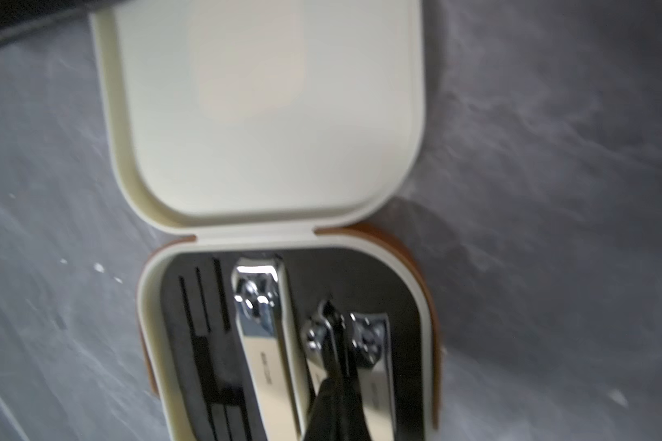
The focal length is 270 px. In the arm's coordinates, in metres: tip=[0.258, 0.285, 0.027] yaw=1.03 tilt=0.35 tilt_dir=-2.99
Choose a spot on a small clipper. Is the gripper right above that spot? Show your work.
Small clipper: at (263, 313)
Going straight down, the gripper lands at: (334, 363)
Gap right in the picture: about -0.020 m
Gap up in the picture: about 0.028 m
Picture right, in the arm's axes = (cos(yaw), sin(yaw)) = (cos(1.03), sin(1.03)) = (0.515, 0.857)
Picture up, in the arm's axes = (-sin(yaw), cos(yaw)) = (-0.857, 0.515)
Move = gap right * picture right + gap up * picture up = -0.020 * (0.515, 0.857) + 0.028 * (-0.857, 0.515) = (-0.034, -0.003) m
New position = tip + move = (0.258, 0.285) + (-0.034, -0.003) = (0.224, 0.282) m
Length of the move = sqrt((-0.034)^2 + (-0.003)^2) = 0.034 m
Lined up (within 0.02 m)? 0.034 >= 0.02, so no
